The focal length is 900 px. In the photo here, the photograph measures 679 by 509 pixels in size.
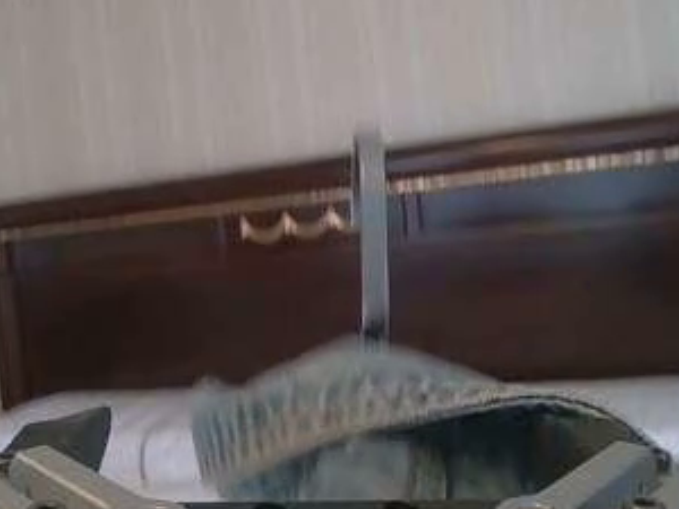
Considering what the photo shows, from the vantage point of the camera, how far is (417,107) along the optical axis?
2.009m

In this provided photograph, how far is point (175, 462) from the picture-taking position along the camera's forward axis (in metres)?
1.743

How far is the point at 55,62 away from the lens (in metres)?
2.300

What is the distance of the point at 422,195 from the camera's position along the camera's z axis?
6.495 ft

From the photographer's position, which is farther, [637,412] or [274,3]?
[274,3]

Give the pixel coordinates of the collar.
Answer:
[379,424]

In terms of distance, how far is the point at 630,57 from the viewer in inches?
73.34

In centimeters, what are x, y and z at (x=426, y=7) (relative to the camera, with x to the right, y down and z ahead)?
(18.7, -54.9, 198.6)

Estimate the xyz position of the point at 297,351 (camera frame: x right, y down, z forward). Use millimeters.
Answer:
(-105, 224, 2082)

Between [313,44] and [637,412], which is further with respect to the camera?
[313,44]

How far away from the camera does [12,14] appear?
233.5 centimetres

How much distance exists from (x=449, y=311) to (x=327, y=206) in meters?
0.356

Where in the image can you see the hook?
[372,234]

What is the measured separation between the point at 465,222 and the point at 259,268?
0.492m

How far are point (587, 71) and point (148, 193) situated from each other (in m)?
1.048

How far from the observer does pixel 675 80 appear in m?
1.840

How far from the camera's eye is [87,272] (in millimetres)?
2263

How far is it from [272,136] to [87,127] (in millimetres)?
529
